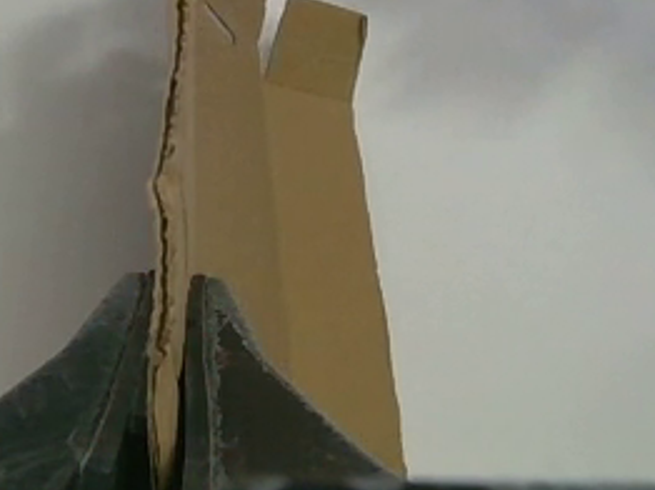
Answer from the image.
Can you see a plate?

no

